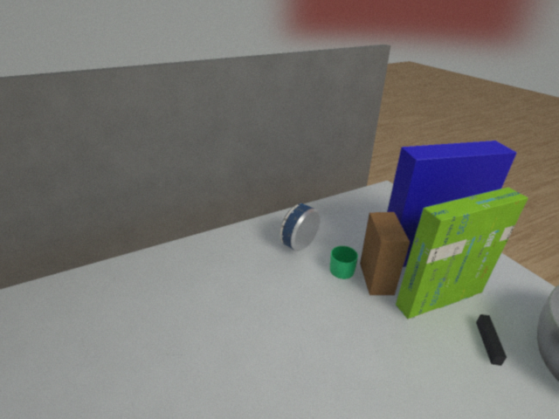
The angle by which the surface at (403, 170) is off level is 90°.
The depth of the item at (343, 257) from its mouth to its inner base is 0.035m.
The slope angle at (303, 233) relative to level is 90°.
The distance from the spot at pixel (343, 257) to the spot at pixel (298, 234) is 0.092m.
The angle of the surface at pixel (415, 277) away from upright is 0°.
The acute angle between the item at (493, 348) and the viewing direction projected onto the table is 10°.
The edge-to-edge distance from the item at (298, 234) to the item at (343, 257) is 0.059m.
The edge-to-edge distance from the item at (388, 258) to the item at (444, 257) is 0.016m.
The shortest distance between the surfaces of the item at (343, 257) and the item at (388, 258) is 0.012m.
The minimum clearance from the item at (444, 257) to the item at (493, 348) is 0.040m.
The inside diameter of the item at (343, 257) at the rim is 0.043m.
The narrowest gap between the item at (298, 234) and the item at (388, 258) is 0.097m.
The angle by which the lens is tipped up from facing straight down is 56°.
